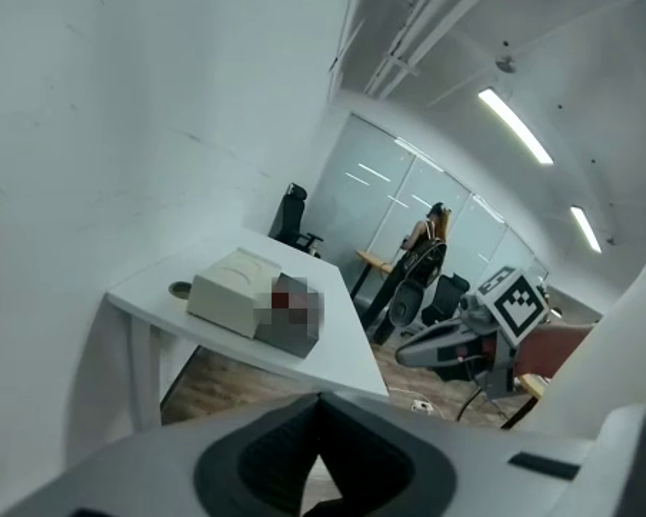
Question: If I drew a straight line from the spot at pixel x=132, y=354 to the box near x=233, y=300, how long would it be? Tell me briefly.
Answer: Somewhere around 32.8 centimetres.

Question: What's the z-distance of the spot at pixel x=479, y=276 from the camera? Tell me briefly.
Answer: Estimated at 304.0 centimetres.

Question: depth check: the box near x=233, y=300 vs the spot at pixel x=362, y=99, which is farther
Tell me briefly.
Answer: The spot at pixel x=362, y=99 lies farther out.

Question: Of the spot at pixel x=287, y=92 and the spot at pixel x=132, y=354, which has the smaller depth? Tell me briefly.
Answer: The spot at pixel x=132, y=354, it seems.

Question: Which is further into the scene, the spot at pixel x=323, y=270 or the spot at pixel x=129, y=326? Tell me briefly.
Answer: The farther one is the spot at pixel x=323, y=270.

